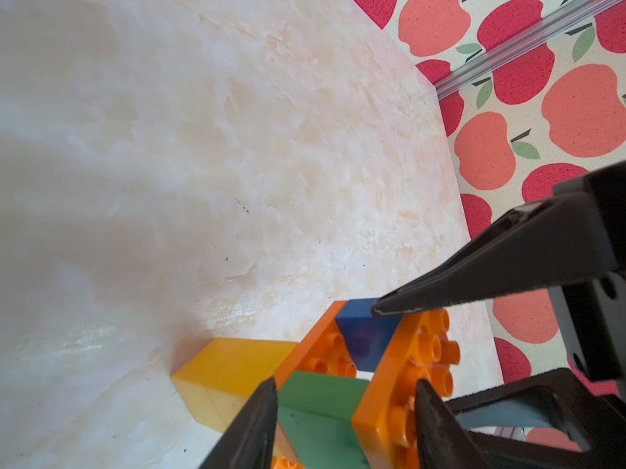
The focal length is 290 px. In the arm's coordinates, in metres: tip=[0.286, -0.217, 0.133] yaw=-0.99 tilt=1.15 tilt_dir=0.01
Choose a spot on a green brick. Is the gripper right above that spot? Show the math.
Green brick: at (321, 399)
Spot straight below the gripper: (344, 391)
Gap right in the image ~ -0.004 m
Gap up in the image ~ -0.003 m
Image right, in the arm's axes = (cos(yaw), sin(yaw)) = (cos(-0.99), sin(-0.99)) = (0.549, -0.836)
Image up, in the arm's axes = (-sin(yaw), cos(yaw)) = (0.836, 0.549)
Move = gap right * image right + gap up * image up = -0.004 * (0.549, -0.836) + (-0.003) * (0.836, 0.549) = (-0.005, 0.002) m
Goal = tip + move = (0.286, -0.217) + (-0.005, 0.002) = (0.281, -0.215) m
Distance to move = sqrt((-0.005)**2 + 0.002**2) = 0.005 m
Lined up (within 0.02 m)? 0.005 < 0.02, so yes
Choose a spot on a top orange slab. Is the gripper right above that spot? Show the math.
Top orange slab: at (398, 368)
Spot straight below the gripper: (344, 391)
Gap right in the image ~ 0.008 m
Gap up in the image ~ 0.005 m
Image right, in the arm's axes = (cos(yaw), sin(yaw)) = (cos(-0.99), sin(-0.99)) = (0.549, -0.836)
Image up, in the arm's axes = (-sin(yaw), cos(yaw)) = (0.836, 0.549)
Move = gap right * image right + gap up * image up = 0.008 * (0.549, -0.836) + 0.005 * (0.836, 0.549) = (0.009, -0.004) m
Goal = tip + move = (0.286, -0.217) + (0.009, -0.004) = (0.295, -0.221) m
Distance to move = sqrt(0.009**2 + (-0.004)**2) = 0.010 m
Lined up (within 0.02 m)? 0.010 < 0.02, so yes
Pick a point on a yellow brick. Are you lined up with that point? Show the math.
Yellow brick: at (226, 368)
Spot straight below the gripper: (344, 391)
Gap right in the image ~ 0.003 m
Gap up in the image ~ 0.005 m
Image right, in the arm's axes = (cos(yaw), sin(yaw)) = (cos(-0.99), sin(-0.99)) = (0.549, -0.836)
Image up, in the arm's axes = (-sin(yaw), cos(yaw)) = (0.836, 0.549)
Move = gap right * image right + gap up * image up = 0.003 * (0.549, -0.836) + 0.005 * (0.836, 0.549) = (0.006, 0.000) m
Goal = tip + move = (0.286, -0.217) + (0.006, 0.000) = (0.292, -0.217) m
Distance to move = sqrt(0.006**2 + 0.000**2) = 0.006 m
Lined up (within 0.02 m)? 0.006 < 0.02, so yes
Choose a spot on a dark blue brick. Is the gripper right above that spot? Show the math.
Dark blue brick: at (362, 339)
Spot straight below the gripper: (344, 391)
Gap right in the image ~ 0.030 m
Gap up in the image ~ 0.016 m
Image right, in the arm's axes = (cos(yaw), sin(yaw)) = (cos(-0.99), sin(-0.99)) = (0.549, -0.836)
Image up, in the arm's axes = (-sin(yaw), cos(yaw)) = (0.836, 0.549)
Move = gap right * image right + gap up * image up = 0.030 * (0.549, -0.836) + 0.016 * (0.836, 0.549) = (0.030, -0.016) m
Goal = tip + move = (0.286, -0.217) + (0.030, -0.016) = (0.316, -0.233) m
Distance to move = sqrt(0.030**2 + (-0.016)**2) = 0.034 m
Lined up (within 0.02 m)? 0.034 >= 0.02, so no
